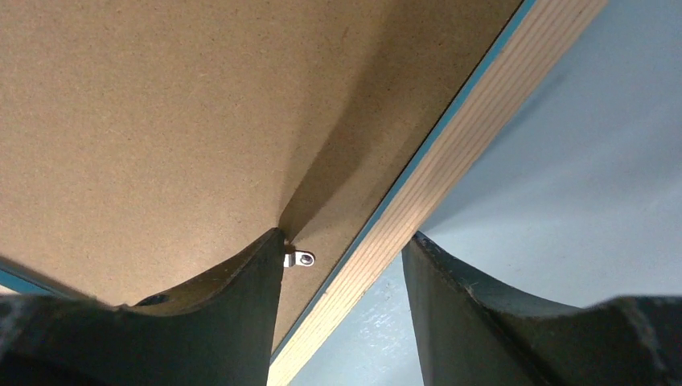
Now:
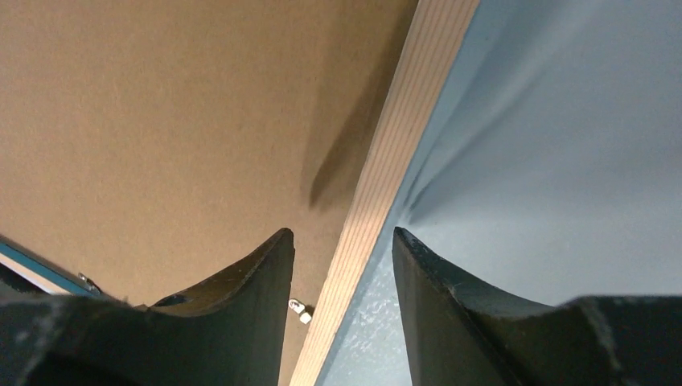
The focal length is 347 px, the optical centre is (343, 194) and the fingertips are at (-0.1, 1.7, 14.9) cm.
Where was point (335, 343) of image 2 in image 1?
[347, 318]
